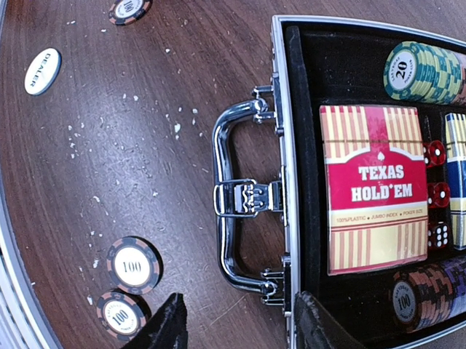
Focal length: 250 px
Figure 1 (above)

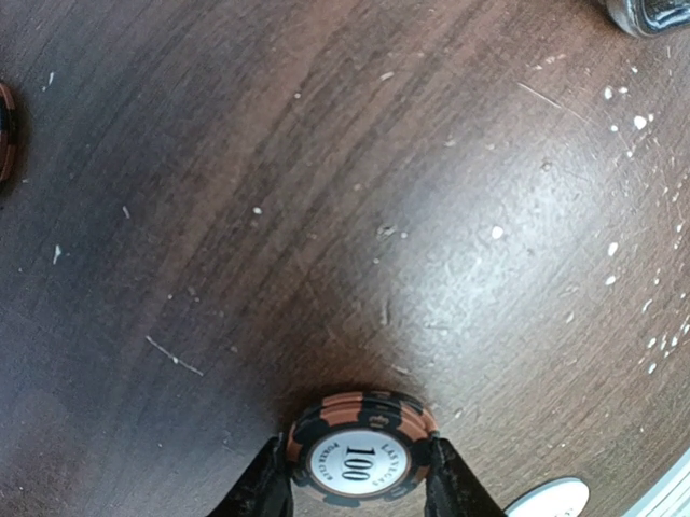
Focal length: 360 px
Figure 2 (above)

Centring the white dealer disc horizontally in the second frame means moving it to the left.
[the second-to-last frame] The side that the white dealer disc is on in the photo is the left.
